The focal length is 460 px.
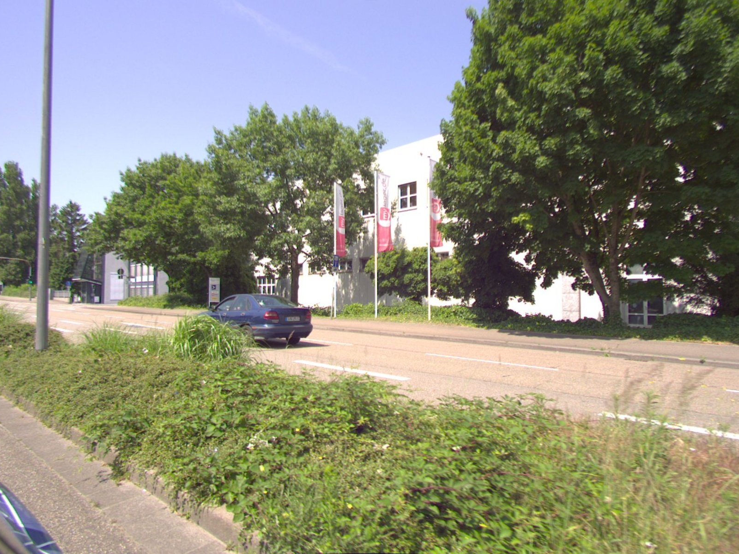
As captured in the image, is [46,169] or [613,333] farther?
[613,333]

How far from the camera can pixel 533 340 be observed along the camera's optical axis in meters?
13.6

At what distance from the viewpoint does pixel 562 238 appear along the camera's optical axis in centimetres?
1777

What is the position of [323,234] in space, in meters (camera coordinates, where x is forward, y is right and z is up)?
(26.78, -2.65, 2.41)

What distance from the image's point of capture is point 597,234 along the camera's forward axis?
1766 cm

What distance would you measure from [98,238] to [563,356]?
49081 mm

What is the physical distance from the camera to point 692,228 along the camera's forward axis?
14547mm

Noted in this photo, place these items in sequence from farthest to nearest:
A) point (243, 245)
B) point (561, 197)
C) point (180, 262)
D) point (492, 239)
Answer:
1. point (180, 262)
2. point (243, 245)
3. point (492, 239)
4. point (561, 197)

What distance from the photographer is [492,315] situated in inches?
814

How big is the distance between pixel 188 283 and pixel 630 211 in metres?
36.1

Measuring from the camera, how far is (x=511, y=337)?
14656 millimetres

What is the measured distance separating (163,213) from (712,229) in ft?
116

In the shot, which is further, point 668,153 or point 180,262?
point 180,262

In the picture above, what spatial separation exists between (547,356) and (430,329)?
7060 millimetres

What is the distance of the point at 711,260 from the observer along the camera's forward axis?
15.9 m

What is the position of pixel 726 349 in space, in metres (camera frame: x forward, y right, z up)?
(11.48, 8.94, -1.76)

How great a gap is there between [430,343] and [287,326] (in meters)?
4.76

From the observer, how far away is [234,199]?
1071 inches

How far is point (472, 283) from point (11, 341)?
55.6ft

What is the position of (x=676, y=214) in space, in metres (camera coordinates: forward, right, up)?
(16.10, 10.79, 2.14)

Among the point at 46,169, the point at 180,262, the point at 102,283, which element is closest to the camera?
the point at 46,169

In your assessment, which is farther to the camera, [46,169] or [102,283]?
[102,283]

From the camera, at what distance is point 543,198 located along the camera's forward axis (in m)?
14.7
